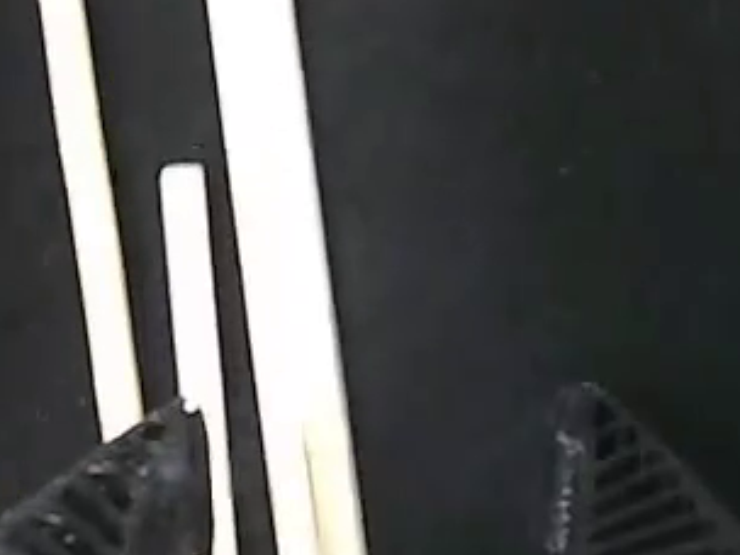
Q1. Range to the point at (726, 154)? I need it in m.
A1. It's 0.160 m away.

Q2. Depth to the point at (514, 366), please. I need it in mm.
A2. 155 mm from the camera.

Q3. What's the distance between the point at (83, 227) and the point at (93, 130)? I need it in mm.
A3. 13 mm or so.

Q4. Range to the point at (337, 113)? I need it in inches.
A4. 5.9 in, roughly.

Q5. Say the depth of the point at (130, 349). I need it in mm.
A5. It's 147 mm away.

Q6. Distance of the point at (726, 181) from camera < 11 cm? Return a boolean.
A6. False

